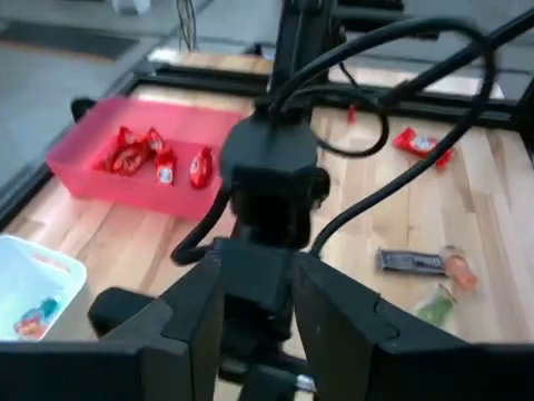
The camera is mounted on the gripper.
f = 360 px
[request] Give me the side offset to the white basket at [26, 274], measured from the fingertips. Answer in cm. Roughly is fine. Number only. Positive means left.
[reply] 24
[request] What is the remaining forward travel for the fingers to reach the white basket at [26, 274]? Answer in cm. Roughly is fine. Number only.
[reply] 26
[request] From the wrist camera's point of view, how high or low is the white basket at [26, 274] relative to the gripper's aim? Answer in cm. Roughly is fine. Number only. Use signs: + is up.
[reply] -16
